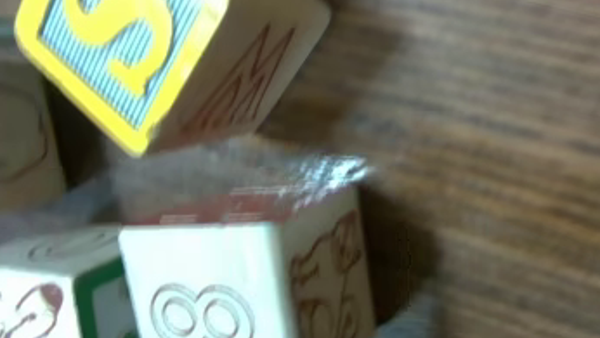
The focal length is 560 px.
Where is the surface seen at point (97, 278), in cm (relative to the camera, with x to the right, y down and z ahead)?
(-3.5, 2.0, 10.6)

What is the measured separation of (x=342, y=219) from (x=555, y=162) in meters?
0.037

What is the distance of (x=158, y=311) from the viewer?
0.091 metres

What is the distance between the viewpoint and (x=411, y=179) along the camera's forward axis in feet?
0.327

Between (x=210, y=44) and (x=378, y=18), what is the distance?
0.108 ft

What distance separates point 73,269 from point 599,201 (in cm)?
9.1

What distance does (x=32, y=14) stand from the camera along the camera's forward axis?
0.302 ft

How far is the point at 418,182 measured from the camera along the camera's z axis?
0.099 meters

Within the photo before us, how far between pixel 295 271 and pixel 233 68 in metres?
0.031

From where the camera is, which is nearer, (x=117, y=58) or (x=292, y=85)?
(x=117, y=58)

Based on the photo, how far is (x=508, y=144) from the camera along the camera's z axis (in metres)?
0.090

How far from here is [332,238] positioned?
9.3cm

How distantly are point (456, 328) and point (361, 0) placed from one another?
62mm

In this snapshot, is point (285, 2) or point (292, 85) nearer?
point (285, 2)

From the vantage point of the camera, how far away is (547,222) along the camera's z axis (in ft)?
0.293

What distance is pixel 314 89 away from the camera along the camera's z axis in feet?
0.347

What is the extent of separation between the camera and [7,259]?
11.4 centimetres

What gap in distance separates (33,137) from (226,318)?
7.3 centimetres

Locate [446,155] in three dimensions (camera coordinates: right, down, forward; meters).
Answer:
(0.026, -0.002, 0.096)

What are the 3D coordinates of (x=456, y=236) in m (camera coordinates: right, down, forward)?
(0.028, 0.012, 0.097)
